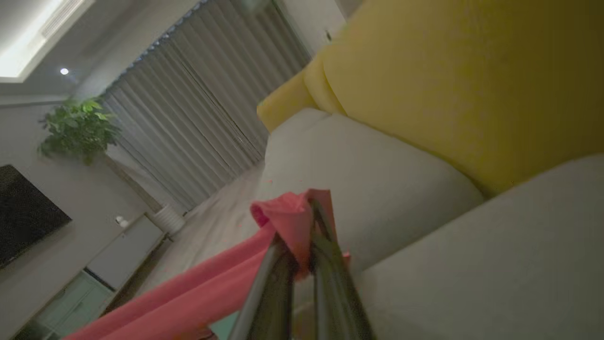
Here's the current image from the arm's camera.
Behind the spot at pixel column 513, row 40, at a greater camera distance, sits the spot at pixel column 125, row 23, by 2.4 m.
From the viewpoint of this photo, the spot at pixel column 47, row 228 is 1.9 m away.
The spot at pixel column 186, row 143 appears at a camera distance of 3.4 m.
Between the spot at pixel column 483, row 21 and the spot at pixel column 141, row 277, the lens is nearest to the spot at pixel column 483, row 21.
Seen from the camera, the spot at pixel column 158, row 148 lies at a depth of 3.4 m.
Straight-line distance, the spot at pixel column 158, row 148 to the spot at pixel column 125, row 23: 1.6 m.
